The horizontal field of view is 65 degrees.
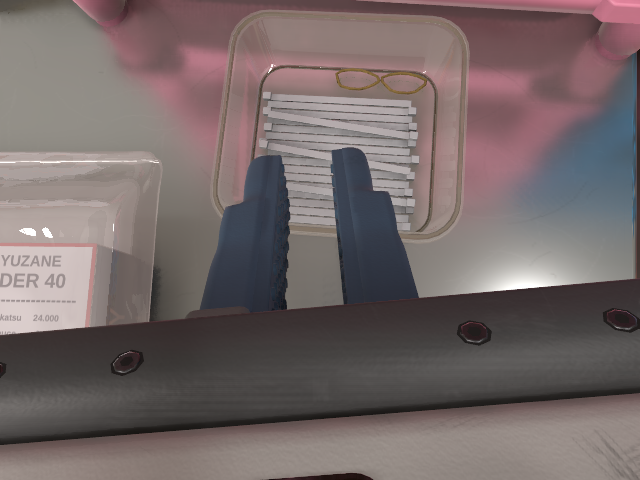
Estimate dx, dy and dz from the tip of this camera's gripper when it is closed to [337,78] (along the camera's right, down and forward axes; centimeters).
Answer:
(1.4, -8.0, 14.7)

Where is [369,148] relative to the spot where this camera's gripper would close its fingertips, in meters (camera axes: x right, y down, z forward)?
(0.033, -0.035, 0.138)

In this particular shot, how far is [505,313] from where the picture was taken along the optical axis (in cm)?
7.4

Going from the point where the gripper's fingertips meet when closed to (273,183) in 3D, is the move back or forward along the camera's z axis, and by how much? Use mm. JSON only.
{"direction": "back", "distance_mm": 21}

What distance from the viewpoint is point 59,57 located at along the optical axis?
33.2 centimetres

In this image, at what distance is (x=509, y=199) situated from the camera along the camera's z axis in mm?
295

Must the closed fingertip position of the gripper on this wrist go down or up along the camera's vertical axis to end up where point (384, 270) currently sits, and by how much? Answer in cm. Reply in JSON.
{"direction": "down", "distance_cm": 2.6}

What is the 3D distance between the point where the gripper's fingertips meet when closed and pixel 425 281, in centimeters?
14.9

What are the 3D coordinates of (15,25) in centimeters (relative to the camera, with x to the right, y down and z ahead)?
(-20.7, -14.6, 33.8)

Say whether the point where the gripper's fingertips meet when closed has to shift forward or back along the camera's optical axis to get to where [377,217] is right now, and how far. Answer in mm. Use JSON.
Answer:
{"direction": "back", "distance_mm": 42}

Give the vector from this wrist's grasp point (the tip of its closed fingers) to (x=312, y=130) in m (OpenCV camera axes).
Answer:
(-0.001, -0.047, 0.142)

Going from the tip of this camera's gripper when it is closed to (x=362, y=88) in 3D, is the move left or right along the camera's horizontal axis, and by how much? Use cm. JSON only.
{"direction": "right", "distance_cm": 3.0}

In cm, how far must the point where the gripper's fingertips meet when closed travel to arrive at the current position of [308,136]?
14.8

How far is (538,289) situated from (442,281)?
0.216m

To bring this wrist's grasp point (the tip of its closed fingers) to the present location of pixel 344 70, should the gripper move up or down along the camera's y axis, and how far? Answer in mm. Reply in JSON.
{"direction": "up", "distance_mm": 86}

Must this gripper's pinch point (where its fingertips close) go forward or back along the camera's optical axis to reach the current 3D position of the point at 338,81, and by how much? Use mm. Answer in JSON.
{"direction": "forward", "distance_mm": 146}

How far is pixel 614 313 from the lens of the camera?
71 millimetres

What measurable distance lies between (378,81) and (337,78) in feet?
0.083

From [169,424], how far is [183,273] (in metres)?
0.244

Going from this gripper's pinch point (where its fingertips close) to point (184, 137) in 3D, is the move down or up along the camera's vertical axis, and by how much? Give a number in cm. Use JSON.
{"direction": "up", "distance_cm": 4.5}
